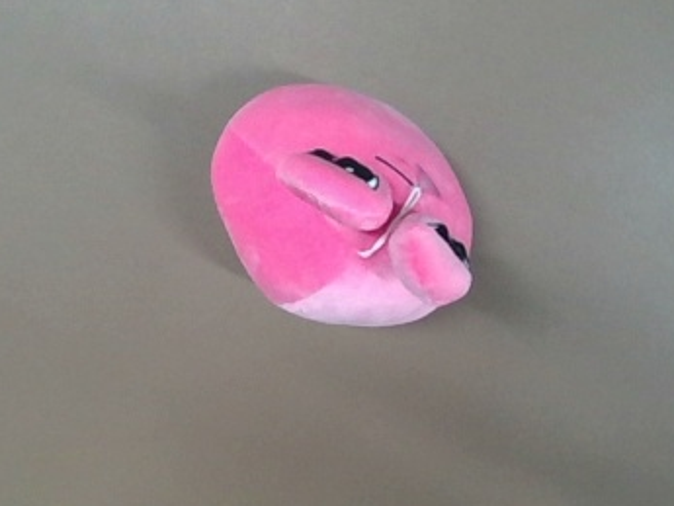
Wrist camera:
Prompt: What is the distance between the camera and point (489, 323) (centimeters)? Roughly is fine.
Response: Relative to the camera, point (489, 323) sits at a depth of 60 centimeters.

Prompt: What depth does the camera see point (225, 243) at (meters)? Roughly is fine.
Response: From the viewpoint of this photo, point (225, 243) is 0.59 meters away.

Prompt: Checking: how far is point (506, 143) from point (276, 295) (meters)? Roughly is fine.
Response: The 3D distance between point (506, 143) and point (276, 295) comes to 0.21 meters.

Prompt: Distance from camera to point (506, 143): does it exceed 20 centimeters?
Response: Yes.

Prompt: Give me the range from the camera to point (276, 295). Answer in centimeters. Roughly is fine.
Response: From the lens, point (276, 295) is about 49 centimeters away.

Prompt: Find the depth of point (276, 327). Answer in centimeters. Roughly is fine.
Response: The z-distance from the camera to point (276, 327) is 60 centimeters.

